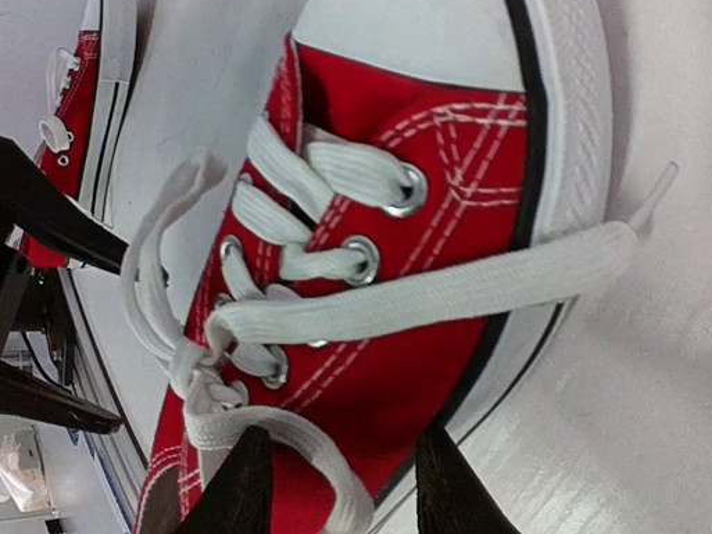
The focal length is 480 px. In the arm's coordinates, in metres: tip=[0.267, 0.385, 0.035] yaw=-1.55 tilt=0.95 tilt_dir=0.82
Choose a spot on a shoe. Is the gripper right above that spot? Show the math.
Shoe: pixel (412, 235)
Where the gripper would land: (356, 441)
Error right in the picture ≈ 0.018 m
Error up in the picture ≈ 0.044 m
Picture right, in the arm's axes = (cos(yaw), sin(yaw)) = (cos(-1.55), sin(-1.55)) = (0.021, -1.000)
Picture up, in the arm's axes = (-sin(yaw), cos(yaw)) = (1.000, 0.021)
Move = error right × picture right + error up × picture up = 0.018 × (0.021, -1.000) + 0.044 × (1.000, 0.021) = (0.044, -0.017) m
New position = tip + move = (0.267, 0.385) + (0.044, -0.017) = (0.311, 0.368) m
Distance to move = √(0.044² + (-0.017)²) = 0.047 m
Lined up (within 0.02 m)? 0.047 ≥ 0.02, so no
